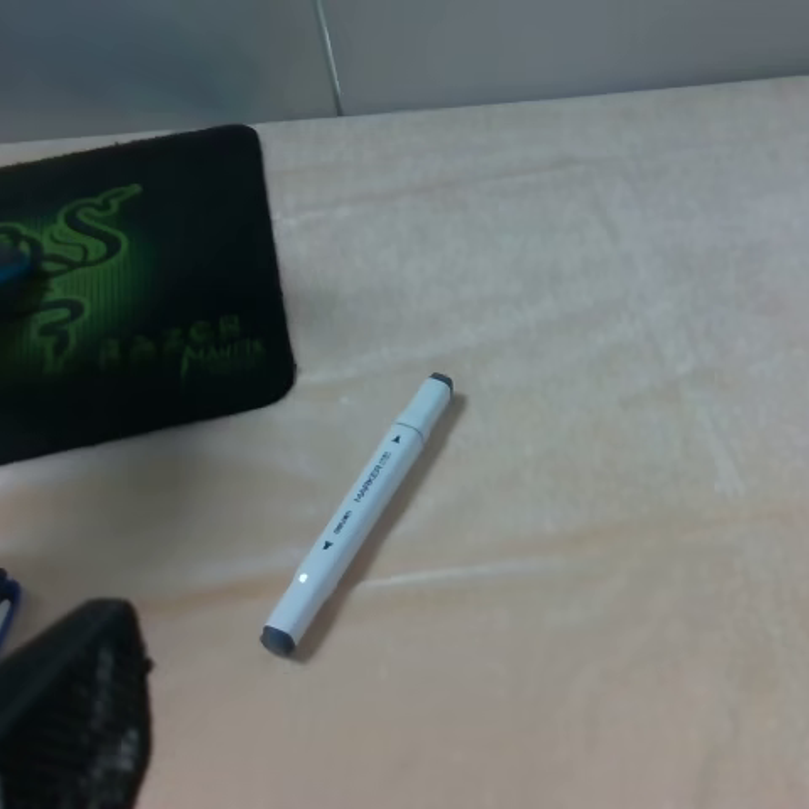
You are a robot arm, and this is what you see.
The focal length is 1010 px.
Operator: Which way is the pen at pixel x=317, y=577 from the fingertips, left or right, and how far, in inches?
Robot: Left 2.9 inches.
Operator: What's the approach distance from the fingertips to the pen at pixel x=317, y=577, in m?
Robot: 0.251 metres.
